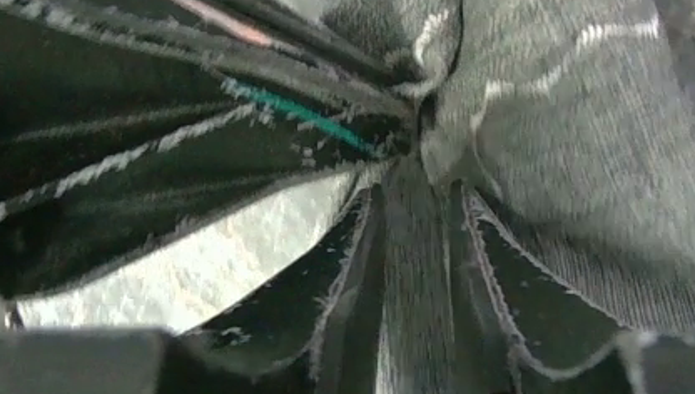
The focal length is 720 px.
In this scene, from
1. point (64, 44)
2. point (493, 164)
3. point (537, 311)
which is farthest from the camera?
point (493, 164)

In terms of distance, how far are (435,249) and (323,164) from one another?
0.03 meters

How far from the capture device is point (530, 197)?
0.420ft

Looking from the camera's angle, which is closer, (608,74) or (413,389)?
(608,74)

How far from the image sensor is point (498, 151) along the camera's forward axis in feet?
0.43

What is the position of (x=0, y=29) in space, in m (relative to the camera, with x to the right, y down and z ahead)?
(-0.047, -0.023, 0.102)

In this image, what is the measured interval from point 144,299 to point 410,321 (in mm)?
117

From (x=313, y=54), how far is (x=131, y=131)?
33mm

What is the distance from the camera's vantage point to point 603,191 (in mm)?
118

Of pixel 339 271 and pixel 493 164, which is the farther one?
pixel 493 164

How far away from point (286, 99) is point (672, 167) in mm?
67

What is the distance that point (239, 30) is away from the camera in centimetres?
11.6

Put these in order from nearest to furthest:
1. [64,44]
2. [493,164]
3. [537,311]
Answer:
[537,311] → [64,44] → [493,164]

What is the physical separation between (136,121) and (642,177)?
0.277ft

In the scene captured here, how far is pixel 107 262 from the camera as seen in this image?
0.14 metres

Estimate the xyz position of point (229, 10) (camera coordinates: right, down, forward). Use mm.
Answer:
(-19, -31, 118)

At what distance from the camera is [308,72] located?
0.12 meters

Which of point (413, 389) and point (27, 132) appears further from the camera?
point (413, 389)

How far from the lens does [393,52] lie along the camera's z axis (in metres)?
0.14

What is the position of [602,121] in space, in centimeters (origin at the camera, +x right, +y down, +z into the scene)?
(4.2, -1.3, 11.6)

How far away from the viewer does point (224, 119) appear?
0.417 ft

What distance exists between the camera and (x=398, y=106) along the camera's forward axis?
138 millimetres

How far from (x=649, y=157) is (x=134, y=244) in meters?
0.09
